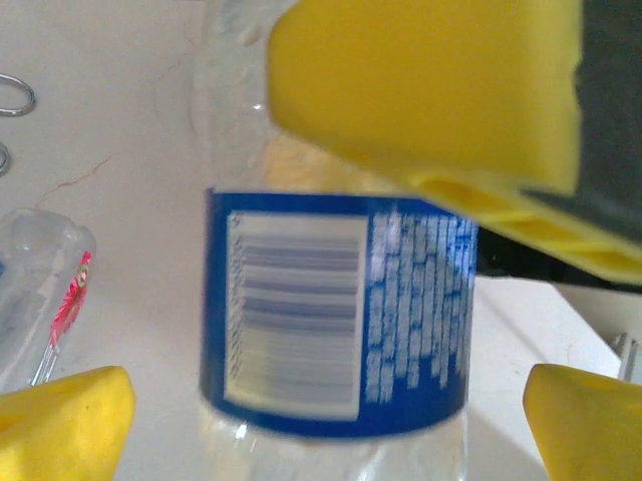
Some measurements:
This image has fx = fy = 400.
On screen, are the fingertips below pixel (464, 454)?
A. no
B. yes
A. no
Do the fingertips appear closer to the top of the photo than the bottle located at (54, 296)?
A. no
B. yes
A. no
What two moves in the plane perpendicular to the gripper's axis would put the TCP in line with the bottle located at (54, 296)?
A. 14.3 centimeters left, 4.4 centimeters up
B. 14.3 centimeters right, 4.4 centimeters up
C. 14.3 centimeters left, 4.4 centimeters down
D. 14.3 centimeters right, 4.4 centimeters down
C. 14.3 centimeters left, 4.4 centimeters down
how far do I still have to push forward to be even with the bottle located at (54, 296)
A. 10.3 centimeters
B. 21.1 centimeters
A. 10.3 centimeters
